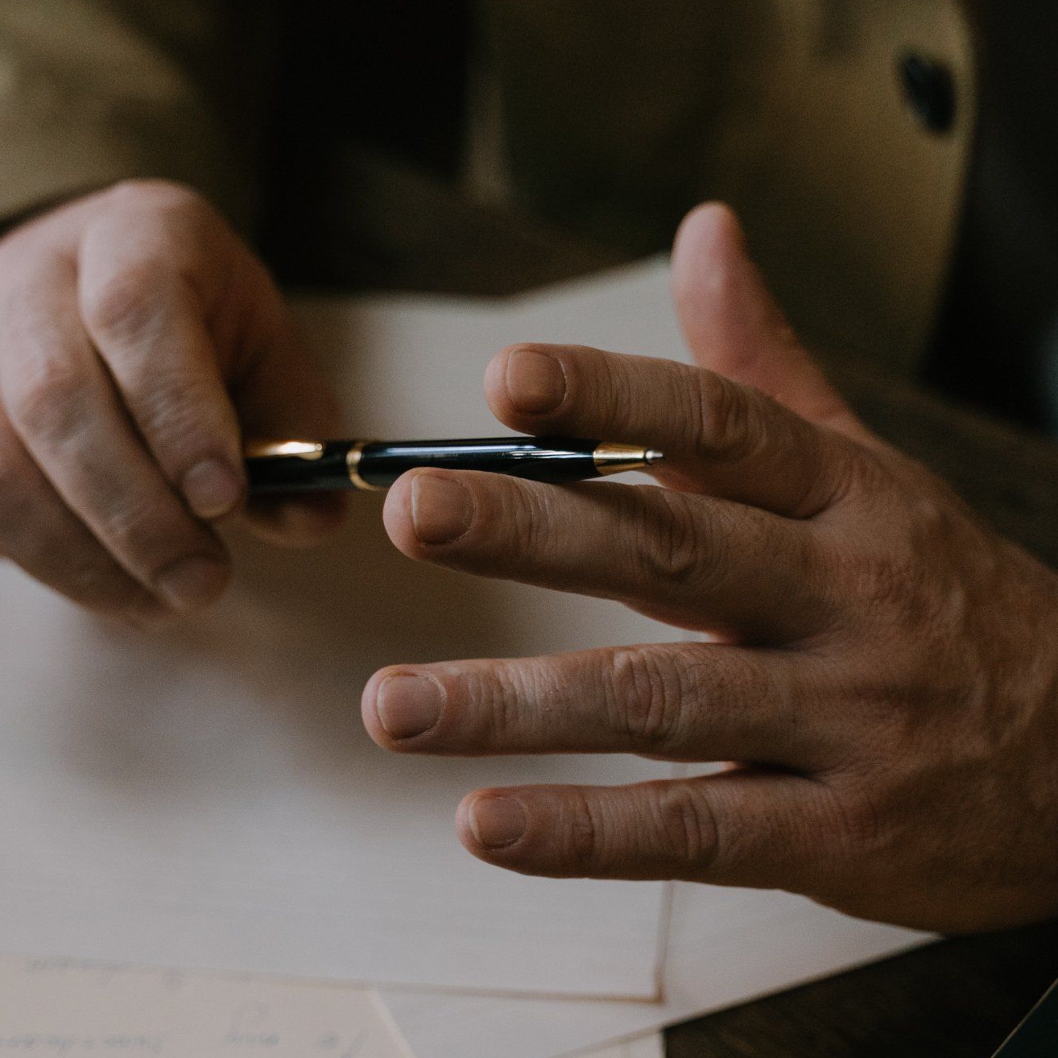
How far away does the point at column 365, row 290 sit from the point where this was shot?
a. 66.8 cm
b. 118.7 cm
a
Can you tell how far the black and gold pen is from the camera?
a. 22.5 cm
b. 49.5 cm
b
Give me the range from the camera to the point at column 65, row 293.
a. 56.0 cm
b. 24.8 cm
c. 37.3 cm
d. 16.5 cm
a
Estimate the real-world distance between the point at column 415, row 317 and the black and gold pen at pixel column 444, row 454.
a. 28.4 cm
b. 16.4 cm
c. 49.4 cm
b
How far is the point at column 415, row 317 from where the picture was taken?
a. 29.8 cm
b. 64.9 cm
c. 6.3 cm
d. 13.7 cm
b
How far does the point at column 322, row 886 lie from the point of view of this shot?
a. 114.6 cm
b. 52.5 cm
b
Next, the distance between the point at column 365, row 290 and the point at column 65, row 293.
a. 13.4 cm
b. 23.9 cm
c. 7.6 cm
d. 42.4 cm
a
